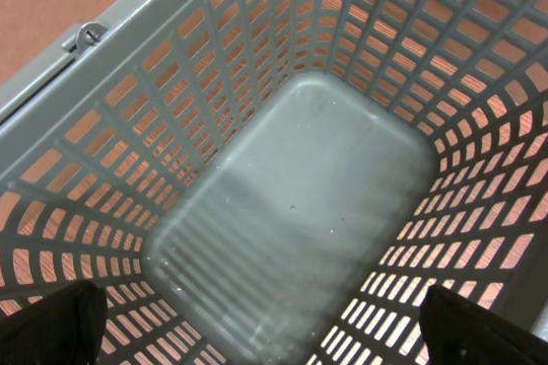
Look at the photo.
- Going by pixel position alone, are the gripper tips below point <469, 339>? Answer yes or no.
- No.
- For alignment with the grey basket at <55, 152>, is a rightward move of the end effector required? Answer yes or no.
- No.
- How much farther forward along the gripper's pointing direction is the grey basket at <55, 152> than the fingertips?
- Approximately 10.3 cm.
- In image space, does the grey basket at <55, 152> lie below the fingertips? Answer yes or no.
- No.
